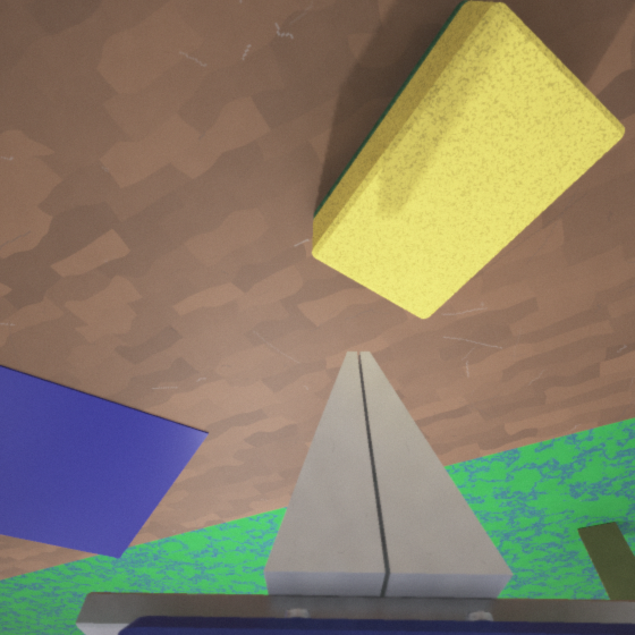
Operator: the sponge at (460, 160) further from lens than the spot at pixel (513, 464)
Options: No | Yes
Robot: No
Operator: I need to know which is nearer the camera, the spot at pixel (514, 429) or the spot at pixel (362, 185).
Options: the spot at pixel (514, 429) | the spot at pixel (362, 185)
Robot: the spot at pixel (362, 185)
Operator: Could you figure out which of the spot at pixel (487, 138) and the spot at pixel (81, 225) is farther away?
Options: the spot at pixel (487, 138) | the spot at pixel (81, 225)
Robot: the spot at pixel (81, 225)
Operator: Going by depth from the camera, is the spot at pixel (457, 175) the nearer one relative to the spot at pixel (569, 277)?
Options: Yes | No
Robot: Yes
